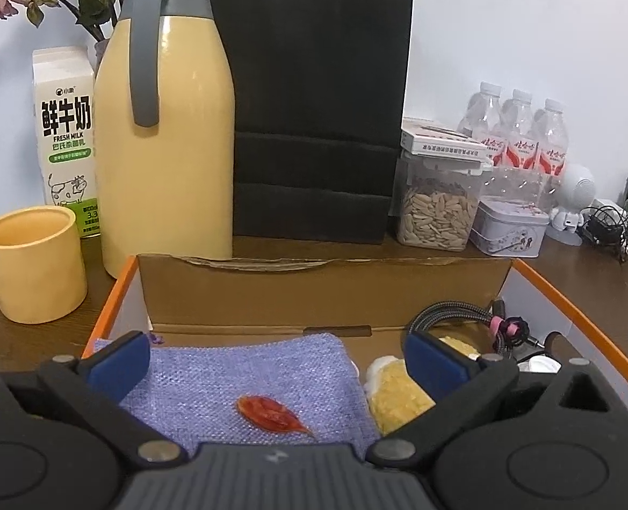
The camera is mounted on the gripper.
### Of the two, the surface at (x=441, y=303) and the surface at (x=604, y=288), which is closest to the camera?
The surface at (x=441, y=303).

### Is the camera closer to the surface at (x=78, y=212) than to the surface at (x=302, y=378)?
No.

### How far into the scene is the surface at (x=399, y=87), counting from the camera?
Approx. 16.7in.

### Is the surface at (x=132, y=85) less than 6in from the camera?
No.

